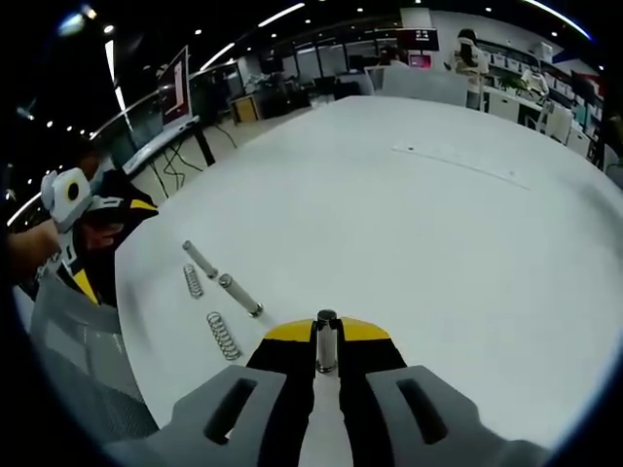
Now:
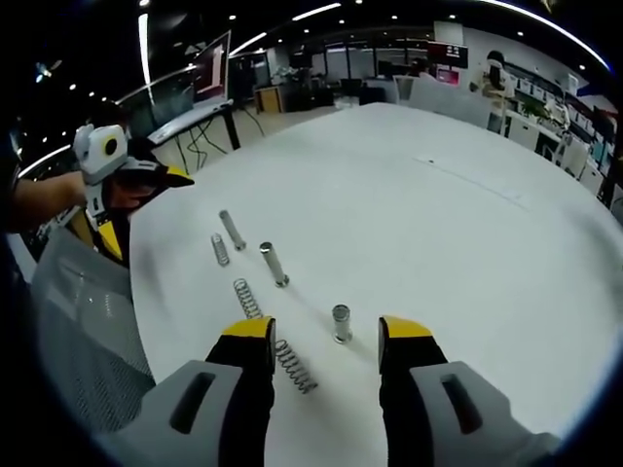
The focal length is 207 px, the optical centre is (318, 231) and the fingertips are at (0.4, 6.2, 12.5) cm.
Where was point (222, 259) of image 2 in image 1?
[195, 290]
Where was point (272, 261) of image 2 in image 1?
[238, 293]
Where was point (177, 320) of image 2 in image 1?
[163, 356]
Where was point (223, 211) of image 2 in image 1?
[187, 241]
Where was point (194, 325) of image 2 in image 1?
[177, 362]
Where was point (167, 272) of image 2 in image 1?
[149, 307]
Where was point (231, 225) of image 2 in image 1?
[197, 255]
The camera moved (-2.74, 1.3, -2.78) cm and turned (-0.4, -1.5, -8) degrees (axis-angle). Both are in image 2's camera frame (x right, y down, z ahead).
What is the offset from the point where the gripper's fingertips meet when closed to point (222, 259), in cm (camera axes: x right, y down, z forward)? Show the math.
Same point in image 1: (195, 290)
Lens distortion: too large to triangulate
Depth: about 24.0 cm
Right of the camera: about -12.2 cm
Down from the camera: about 3.6 cm
Offset = (right, down, depth) - fingertips = (-12.2, 3.6, 24.0) - (0.4, 6.2, 12.5) = (-12.6, -2.6, 11.5) cm
Would the fingertips close on that exact spot? no
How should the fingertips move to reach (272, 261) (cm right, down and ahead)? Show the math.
Same point in image 1: (238, 293)
Lens distortion: too large to triangulate
Depth: about 18.2 cm
Right of the camera: about -4.2 cm
Down from the camera: about 2.7 cm
Offset = (right, down, depth) - fingertips = (-4.2, 2.7, 18.2) - (0.4, 6.2, 12.5) = (-4.6, -3.5, 5.7) cm
Would the fingertips close on that exact spot? no
